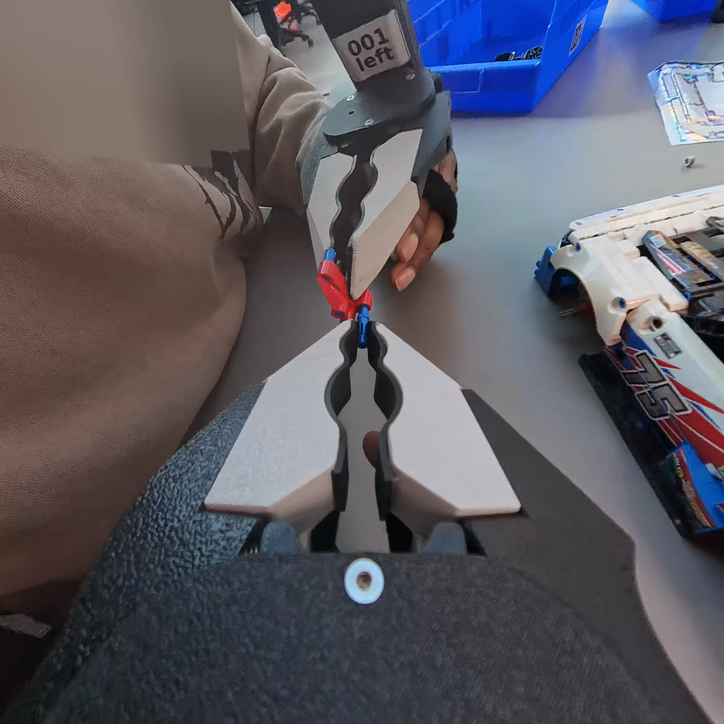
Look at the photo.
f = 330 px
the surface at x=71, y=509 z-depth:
18.6cm.
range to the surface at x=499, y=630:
4.5cm.
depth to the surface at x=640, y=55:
38.9cm.
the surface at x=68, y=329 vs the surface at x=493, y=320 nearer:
The surface at x=68, y=329.
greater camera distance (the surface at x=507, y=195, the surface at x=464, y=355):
The surface at x=507, y=195.
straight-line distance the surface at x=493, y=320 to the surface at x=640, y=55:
46.1cm.
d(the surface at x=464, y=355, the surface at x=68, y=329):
24.0cm.
